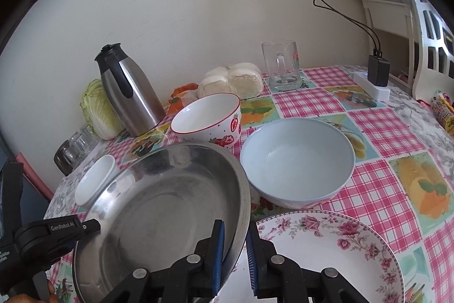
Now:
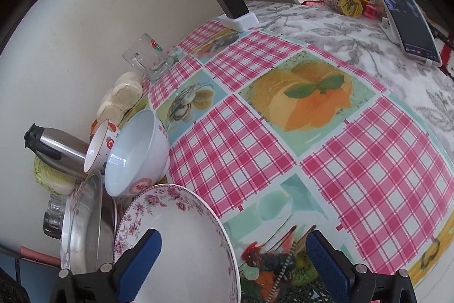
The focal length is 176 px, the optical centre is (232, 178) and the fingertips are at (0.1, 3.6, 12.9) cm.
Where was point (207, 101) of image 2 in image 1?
[359, 151]
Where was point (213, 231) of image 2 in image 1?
[374, 277]
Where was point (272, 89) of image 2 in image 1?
[411, 174]
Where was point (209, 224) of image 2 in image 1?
[376, 270]
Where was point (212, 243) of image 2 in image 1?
[365, 286]
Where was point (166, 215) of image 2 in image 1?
[315, 246]
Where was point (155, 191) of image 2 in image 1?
[325, 217]
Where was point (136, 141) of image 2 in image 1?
[289, 143]
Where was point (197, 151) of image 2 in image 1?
[354, 194]
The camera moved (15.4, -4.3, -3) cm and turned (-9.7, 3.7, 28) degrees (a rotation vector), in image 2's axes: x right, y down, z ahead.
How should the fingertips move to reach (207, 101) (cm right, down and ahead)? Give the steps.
In image 1: (359, 151)
Lens distortion: too large to triangulate
Depth ≈ 22.2 cm
Right of the camera ≈ -3.4 cm
Down from the camera ≈ -10.6 cm
From the fingertips = (right, down, depth) − fingertips = (-3.4, -10.6, 22.2) − (0.1, 3.6, 12.9) = (-3.5, -14.2, 9.3) cm
Between the fingers? no
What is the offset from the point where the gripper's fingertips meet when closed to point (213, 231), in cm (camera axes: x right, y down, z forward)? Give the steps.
In image 1: (374, 277)
Lens distortion: too large to triangulate
Depth ≈ 14.3 cm
Right of the camera ≈ -1.6 cm
Down from the camera ≈ 4.5 cm
From the fingertips = (right, down, depth) − fingertips = (-1.6, 4.5, 14.3) − (0.1, 3.6, 12.9) = (-1.7, 0.9, 1.4) cm
Between the fingers? maybe
